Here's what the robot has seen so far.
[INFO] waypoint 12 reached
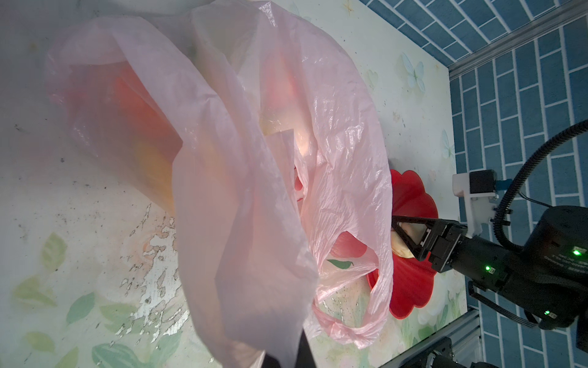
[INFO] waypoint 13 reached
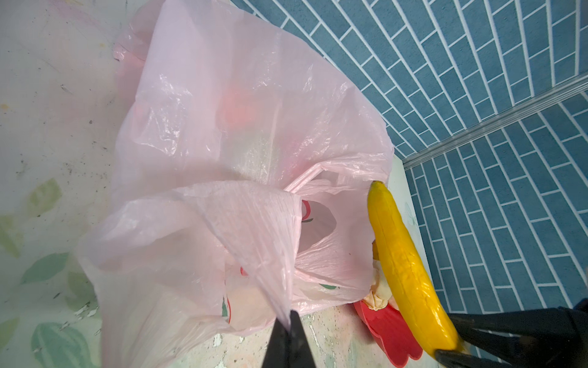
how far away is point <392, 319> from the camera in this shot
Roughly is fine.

~41 centimeters.

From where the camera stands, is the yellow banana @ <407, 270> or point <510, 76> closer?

The yellow banana @ <407, 270>.

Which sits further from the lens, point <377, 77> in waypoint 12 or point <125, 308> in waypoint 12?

Point <377, 77> in waypoint 12.

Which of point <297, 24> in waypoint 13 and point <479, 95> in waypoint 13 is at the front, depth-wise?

Point <297, 24> in waypoint 13.

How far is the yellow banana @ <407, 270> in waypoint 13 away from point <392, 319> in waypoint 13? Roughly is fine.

~32 centimeters.

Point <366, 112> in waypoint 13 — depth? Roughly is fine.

~21 centimeters.

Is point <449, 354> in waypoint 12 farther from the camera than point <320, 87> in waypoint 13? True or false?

True.

